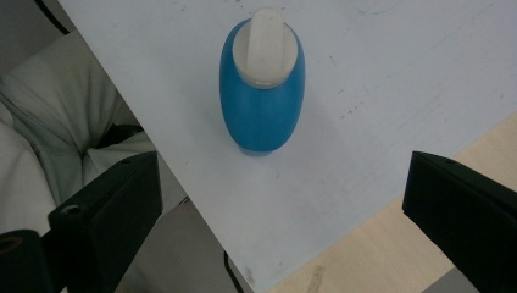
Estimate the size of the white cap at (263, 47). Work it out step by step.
Physical size ≈ 3.2 cm
Edge pixels: (250, 21), (280, 82)
Apparent size = √((280 - 250)² + (82 - 21)²) = 68 px
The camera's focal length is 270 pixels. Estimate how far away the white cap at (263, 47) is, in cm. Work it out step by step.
Depth = focal length · physical size / apparent size = 270 · 3.2 / 68 = 12.7 cm
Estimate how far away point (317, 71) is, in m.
0.326
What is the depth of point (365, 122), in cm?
32.4
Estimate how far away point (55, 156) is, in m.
0.421
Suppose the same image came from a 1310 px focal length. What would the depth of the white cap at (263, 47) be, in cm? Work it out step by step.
Depth = focal length · physical size / apparent size = 1310 · 3.2 / 68 = 61.6 cm
